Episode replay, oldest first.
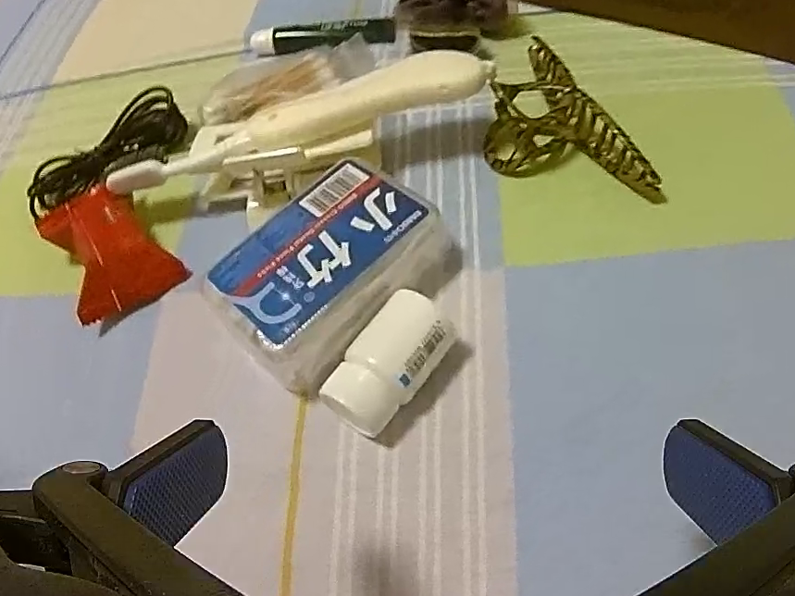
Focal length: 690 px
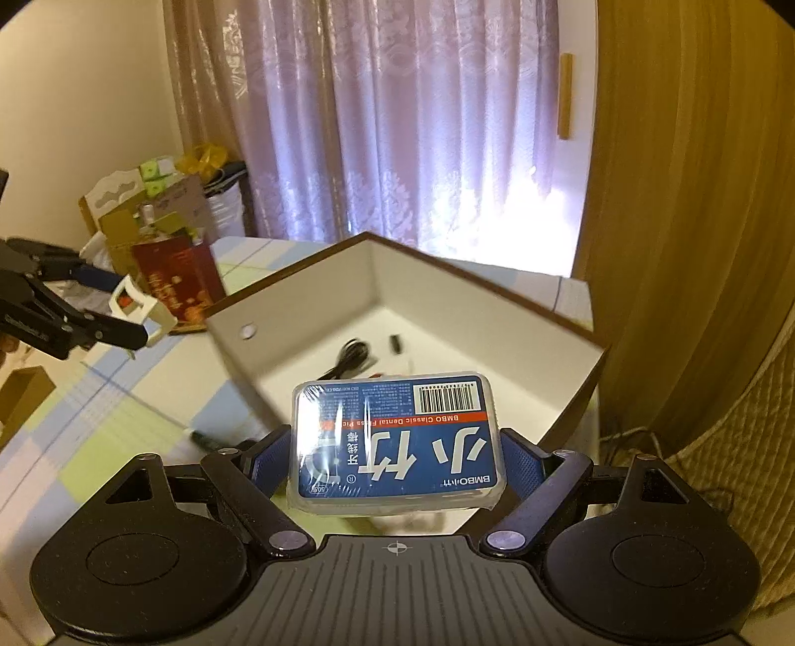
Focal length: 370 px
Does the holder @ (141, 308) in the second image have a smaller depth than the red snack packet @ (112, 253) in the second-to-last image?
yes

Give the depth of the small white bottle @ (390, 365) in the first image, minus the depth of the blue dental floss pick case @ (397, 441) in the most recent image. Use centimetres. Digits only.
11

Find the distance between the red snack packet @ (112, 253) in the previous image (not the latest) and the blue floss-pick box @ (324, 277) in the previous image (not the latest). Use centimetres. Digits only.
11

